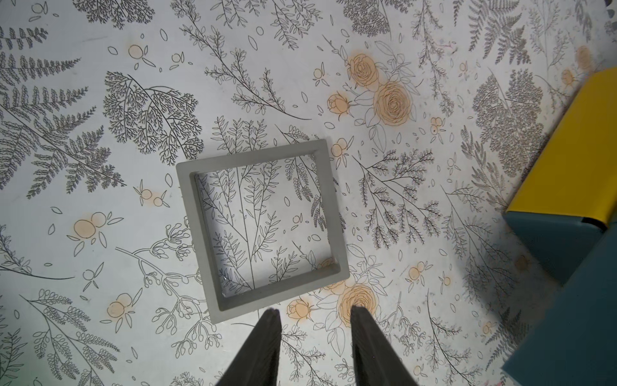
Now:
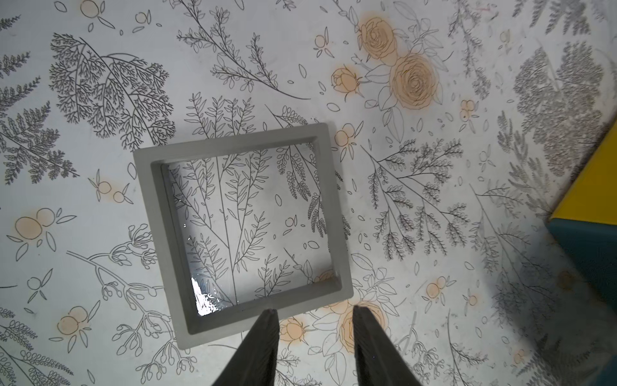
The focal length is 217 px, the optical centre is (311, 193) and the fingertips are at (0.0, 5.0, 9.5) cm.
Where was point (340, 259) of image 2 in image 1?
[337, 249]
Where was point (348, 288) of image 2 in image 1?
[345, 273]
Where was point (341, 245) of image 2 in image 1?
[339, 238]
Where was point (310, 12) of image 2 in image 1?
[309, 51]
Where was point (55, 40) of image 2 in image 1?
[108, 76]
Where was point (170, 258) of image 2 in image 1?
[205, 251]
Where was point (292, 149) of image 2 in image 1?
[297, 160]
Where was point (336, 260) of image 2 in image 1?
[335, 250]
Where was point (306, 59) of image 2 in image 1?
[307, 88]
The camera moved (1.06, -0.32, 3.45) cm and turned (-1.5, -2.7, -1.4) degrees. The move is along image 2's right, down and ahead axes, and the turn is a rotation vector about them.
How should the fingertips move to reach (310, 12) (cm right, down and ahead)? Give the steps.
Match in image 1: (309, 51)
Lens distortion: small
Corrected for the turn = (309, 51) rotated by (1.5, 2.7, 1.4) degrees = (323, 43)
Disparity in y = 43 - 12 = 31 px
Pixels from centre = 43 - 193 = -150 px
Depth = (focal length · move down - pixels from centre · move ahead) / disparity = (217 · (-0.32) - (-150) · 3.45) / 31 = (-69.44 - (-517.5)) / 31 = 448.06 / 31 = 14.5 cm
Right of the camera ≈ -0.1 cm
Down from the camera ≈ -11.4 cm
From the fingertips = (right, down, depth) - fingertips = (-0.1, -11.4, 14.5) - (0.0, 5.0, 9.5) = (-0.1, -16.4, 5.0) cm
Would the fingertips close on that exact spot? no
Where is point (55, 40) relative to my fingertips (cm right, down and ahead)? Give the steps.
Match in image 1: (108, 76)
Lens distortion: small
Corrected for the turn = (108, 76) rotated by (1.5, 2.7, 1.4) degrees = (127, 69)
Disparity in x = 127 - 55 = 72 px
Pixels from centre = 127 - 311 = -184 px
Depth = (focal length · move right - pixels from centre · move ahead) / disparity = (217 · 1.06 - (-184) · 3.45) / 72 = (230.02 - (-634.8)) / 72 = 864.82 / 72 = 12.0 cm
Right of the camera ≈ -14.3 cm
Down from the camera ≈ -8.0 cm
From the fingertips = (right, down, depth) - fingertips = (-14.3, -8.0, 12.0) - (0.0, 5.0, 9.5) = (-14.3, -13.0, 2.5) cm
Would the fingertips close on that exact spot? no
